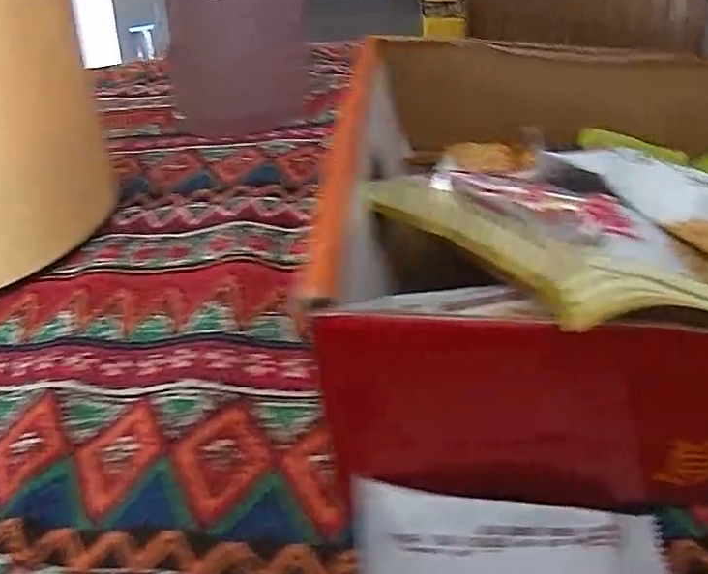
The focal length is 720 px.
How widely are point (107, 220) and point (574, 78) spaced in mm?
242

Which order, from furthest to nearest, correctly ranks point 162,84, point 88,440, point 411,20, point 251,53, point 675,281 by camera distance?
point 411,20
point 162,84
point 251,53
point 88,440
point 675,281

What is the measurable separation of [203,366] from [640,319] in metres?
0.15

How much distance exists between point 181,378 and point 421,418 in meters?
0.11

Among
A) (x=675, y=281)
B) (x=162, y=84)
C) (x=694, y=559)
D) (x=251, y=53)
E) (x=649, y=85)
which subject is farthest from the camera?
(x=162, y=84)

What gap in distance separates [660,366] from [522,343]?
0.107ft

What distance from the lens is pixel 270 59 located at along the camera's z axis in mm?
418

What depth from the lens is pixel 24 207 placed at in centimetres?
30.0

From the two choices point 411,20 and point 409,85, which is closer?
point 409,85

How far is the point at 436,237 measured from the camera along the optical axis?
0.790ft

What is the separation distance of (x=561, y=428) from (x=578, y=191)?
64 mm

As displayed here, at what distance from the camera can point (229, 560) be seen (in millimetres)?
184

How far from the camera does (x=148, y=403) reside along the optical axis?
23.7 cm

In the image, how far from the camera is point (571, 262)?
149 mm

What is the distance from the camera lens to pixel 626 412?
160mm

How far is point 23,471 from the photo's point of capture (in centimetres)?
21.6

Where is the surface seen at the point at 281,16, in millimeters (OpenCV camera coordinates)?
(-45, -162, 409)

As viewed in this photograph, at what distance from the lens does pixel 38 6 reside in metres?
0.28

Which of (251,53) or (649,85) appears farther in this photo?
(251,53)

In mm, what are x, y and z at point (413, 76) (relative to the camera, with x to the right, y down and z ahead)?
(27, -105, 348)

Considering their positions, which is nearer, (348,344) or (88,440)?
(348,344)

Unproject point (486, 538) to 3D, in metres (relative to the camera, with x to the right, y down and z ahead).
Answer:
(0.033, 0.062, 0.170)
